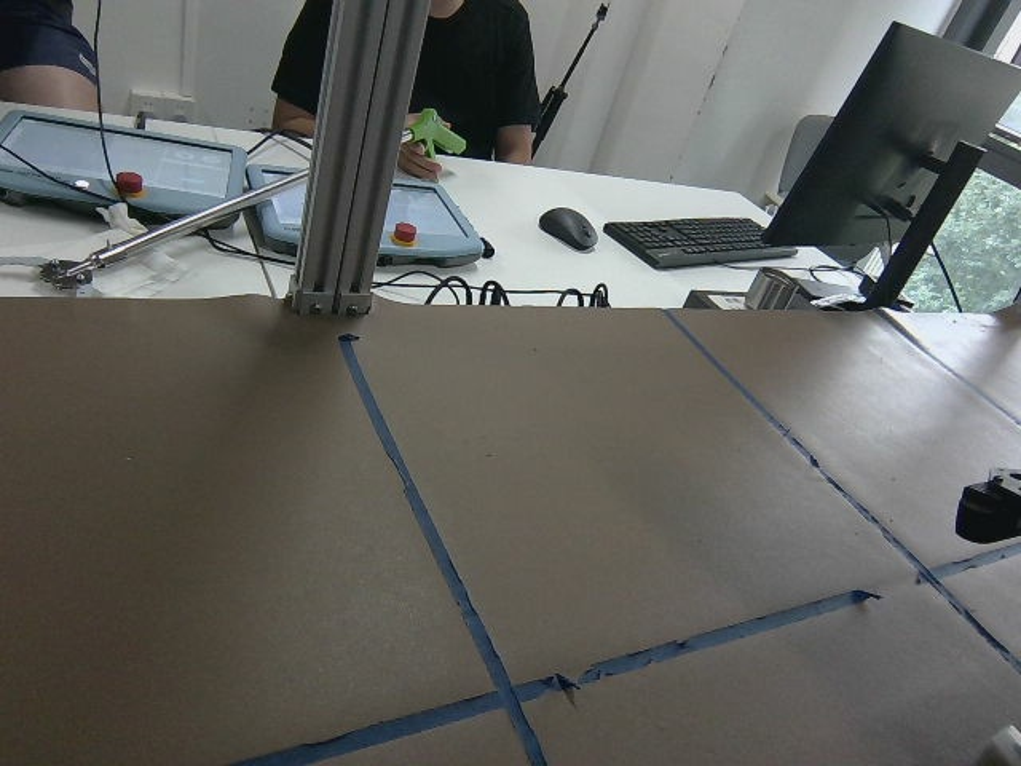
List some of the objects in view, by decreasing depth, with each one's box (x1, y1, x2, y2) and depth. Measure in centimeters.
1. black keyboard: [603, 217, 796, 268], 130.6 cm
2. black computer mouse: [539, 207, 598, 252], 120.9 cm
3. black computer monitor: [764, 22, 1021, 308], 107.6 cm

